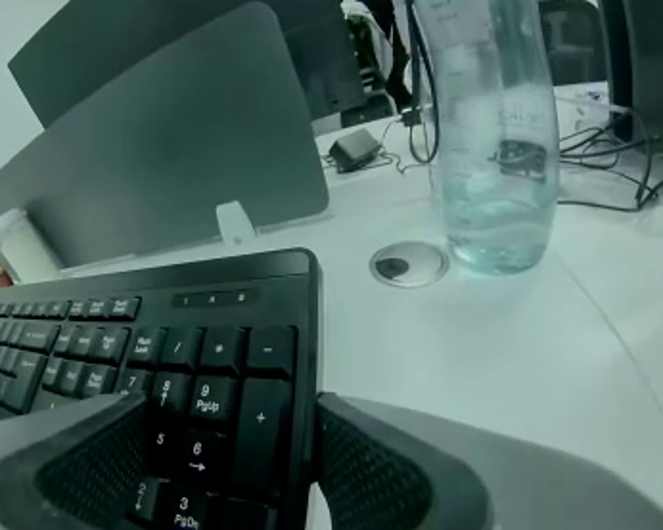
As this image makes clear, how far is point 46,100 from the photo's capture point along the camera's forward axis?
1.045 ft

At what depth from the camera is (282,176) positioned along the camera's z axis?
0.311 m

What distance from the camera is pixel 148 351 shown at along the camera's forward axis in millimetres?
102

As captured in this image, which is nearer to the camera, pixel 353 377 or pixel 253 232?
pixel 353 377

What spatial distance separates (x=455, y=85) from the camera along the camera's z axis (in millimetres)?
166

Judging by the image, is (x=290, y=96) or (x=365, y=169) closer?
(x=290, y=96)

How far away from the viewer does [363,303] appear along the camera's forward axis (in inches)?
9.09

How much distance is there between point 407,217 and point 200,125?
0.250m

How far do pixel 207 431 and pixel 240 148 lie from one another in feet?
0.924

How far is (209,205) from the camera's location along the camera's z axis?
1.081ft

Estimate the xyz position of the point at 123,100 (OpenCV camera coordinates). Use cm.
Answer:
(-23.0, -19.9, 24.3)

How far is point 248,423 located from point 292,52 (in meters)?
0.458

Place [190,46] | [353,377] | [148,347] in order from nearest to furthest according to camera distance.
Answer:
1. [148,347]
2. [353,377]
3. [190,46]

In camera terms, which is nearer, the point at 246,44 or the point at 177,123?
the point at 246,44

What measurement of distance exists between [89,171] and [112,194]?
4.9 centimetres

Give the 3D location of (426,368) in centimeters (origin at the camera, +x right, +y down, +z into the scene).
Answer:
(5.9, 6.1, 17.5)

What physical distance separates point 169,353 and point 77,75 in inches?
22.20

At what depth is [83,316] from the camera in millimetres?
109

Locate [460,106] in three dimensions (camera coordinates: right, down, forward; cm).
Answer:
(8.7, -9.7, 17.2)

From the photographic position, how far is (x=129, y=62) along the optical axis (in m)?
0.322

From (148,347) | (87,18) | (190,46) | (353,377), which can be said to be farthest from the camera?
(87,18)

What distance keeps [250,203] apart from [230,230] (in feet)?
0.144

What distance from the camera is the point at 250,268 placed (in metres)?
0.126
